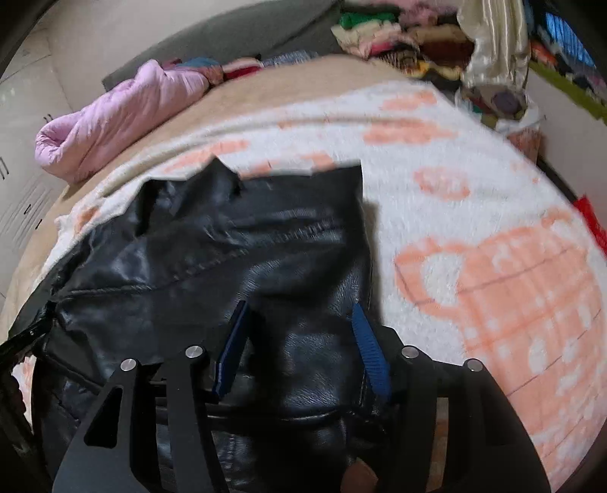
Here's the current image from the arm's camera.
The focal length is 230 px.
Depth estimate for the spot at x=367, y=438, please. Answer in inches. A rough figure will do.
3 in.
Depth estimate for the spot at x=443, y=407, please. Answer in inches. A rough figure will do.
3 in.
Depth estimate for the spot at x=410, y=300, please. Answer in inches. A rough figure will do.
5 in.
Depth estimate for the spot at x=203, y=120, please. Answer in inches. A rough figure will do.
22 in.
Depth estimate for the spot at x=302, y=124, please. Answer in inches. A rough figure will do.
14 in.
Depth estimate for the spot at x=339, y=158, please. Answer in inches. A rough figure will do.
10 in.
